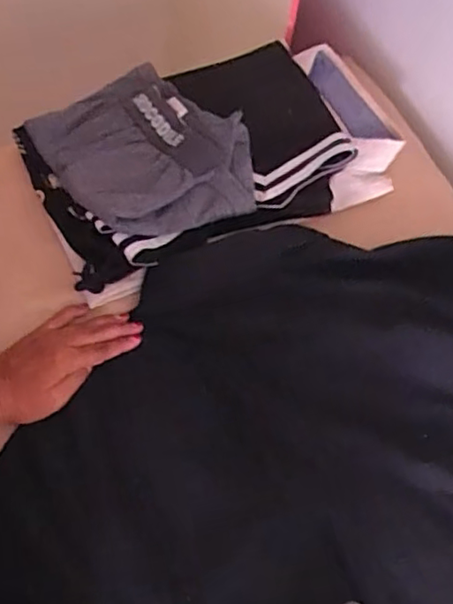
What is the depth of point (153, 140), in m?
0.608
